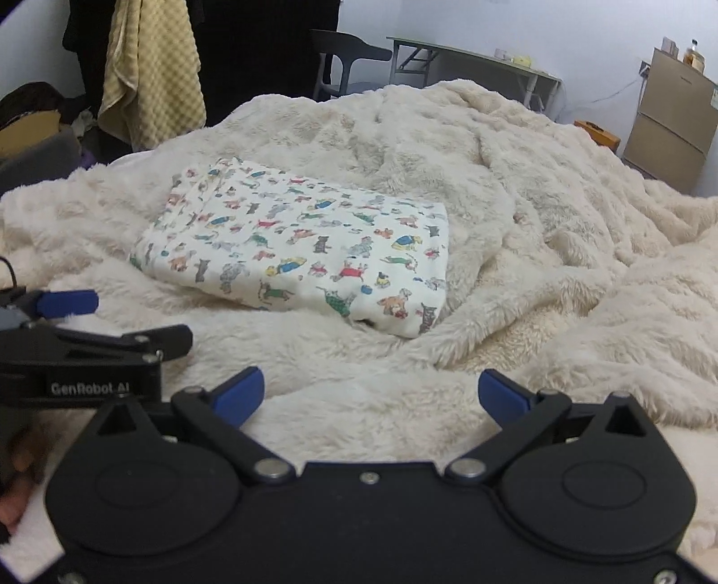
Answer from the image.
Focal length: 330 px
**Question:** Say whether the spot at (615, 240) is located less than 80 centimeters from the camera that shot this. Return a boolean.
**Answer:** true

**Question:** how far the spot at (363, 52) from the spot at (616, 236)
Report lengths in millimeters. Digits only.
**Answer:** 1321

